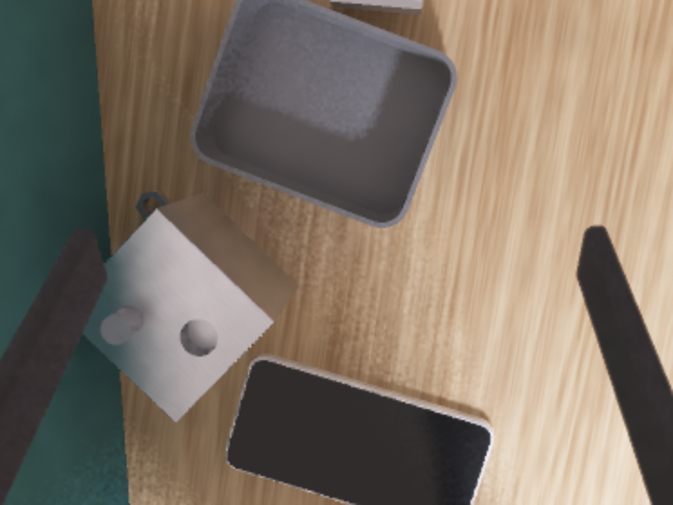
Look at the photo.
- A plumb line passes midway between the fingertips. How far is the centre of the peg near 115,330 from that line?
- 141 millimeters
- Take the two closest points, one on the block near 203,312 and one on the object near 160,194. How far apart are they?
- 6 millimeters
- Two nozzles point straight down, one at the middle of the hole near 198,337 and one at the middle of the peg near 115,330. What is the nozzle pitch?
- 35 millimeters
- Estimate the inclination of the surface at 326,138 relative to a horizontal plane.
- 0 deg
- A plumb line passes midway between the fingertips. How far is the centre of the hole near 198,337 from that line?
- 118 millimeters
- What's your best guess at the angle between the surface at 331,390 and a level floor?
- 1 deg
